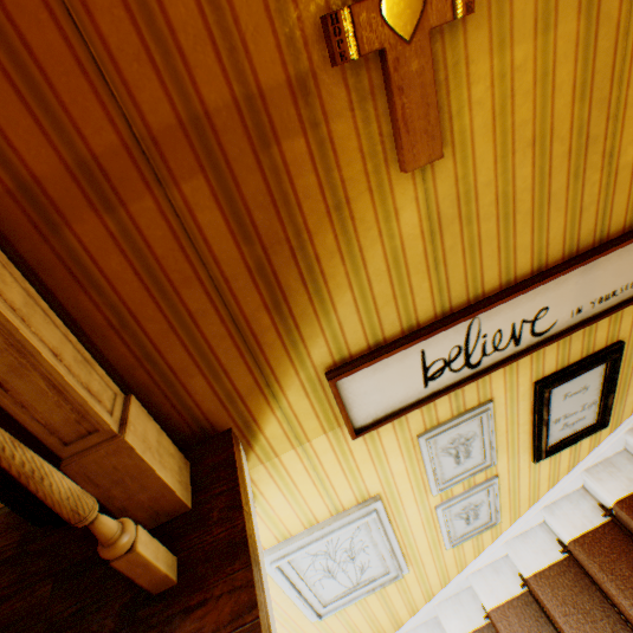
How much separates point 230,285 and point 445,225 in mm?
835

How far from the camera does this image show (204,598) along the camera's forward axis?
3.70 ft

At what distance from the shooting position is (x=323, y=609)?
2.64 metres

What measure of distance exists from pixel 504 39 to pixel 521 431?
2053 millimetres

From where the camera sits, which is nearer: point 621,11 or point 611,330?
point 621,11

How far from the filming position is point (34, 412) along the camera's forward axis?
1.01 metres

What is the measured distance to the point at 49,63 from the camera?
2.83 ft

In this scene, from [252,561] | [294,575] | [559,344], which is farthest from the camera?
[294,575]

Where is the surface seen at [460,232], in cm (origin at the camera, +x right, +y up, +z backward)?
(56, 33, -147)

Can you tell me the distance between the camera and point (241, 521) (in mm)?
1276

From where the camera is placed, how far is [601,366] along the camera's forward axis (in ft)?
7.29

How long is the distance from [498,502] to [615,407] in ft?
3.24

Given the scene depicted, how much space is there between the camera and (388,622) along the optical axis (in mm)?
3186

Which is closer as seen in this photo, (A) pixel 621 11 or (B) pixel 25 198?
(B) pixel 25 198

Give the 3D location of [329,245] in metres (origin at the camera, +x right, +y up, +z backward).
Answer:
(0.04, 0.25, -1.33)

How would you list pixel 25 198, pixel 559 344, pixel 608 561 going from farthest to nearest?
pixel 608 561 → pixel 559 344 → pixel 25 198

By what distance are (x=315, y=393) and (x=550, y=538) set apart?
2591mm

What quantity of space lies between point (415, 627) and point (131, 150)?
4132 mm

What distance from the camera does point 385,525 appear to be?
233cm

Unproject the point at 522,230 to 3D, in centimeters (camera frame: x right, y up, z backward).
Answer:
(84, 36, -156)

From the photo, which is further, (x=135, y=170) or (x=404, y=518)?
(x=404, y=518)

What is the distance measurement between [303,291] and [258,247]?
9.6 inches

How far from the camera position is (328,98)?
109 cm
